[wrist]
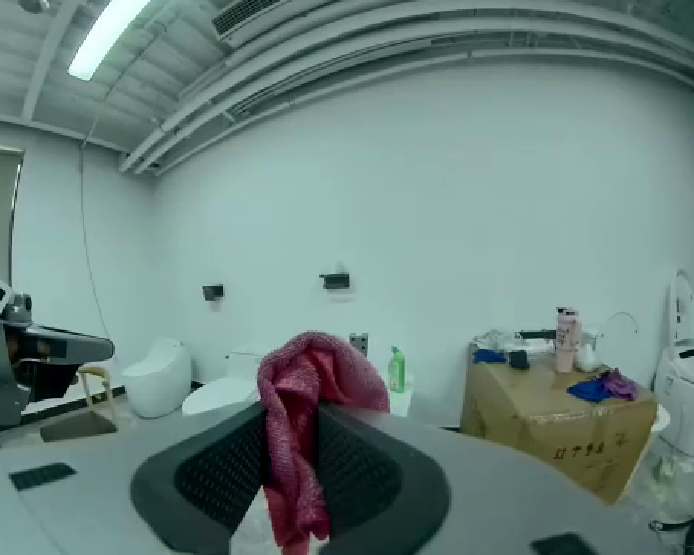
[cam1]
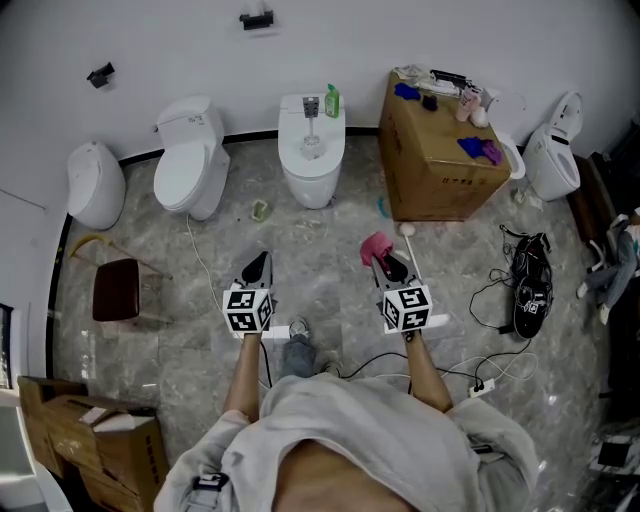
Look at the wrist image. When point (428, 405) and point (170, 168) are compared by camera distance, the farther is point (170, 168).
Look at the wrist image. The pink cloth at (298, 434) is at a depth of 0.09 metres.
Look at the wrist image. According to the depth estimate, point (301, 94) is 1.43 metres from the camera.
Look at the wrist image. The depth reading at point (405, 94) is 1.29 metres.
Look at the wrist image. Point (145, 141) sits 1.38 metres from the camera.
